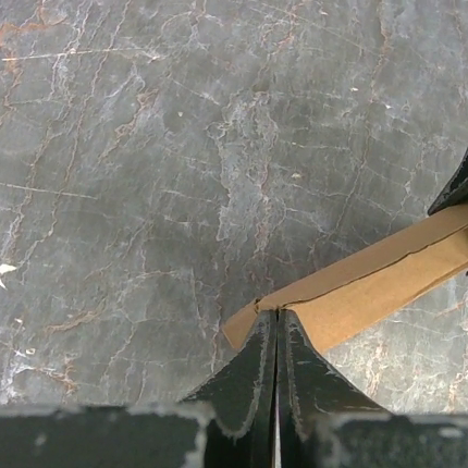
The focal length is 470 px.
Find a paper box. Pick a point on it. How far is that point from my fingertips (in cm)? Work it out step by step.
Where the fingertips would meet: at (277, 321), depth: about 14.9 cm
Paper box: at (342, 298), depth: about 16.7 cm
Ahead = object depth - fingertip depth = 16.7 - 14.9 = 1.8 cm
Right of the fingertips: about 2.3 cm
Down from the fingertips: about -0.6 cm
Distance = sqrt(ahead^2 + right^2 + down^2) = sqrt(1.8^2 + 2.3^2 + (-0.6)^2) = 3.0 cm
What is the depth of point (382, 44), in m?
0.308
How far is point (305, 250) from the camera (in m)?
0.261
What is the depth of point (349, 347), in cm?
25.3
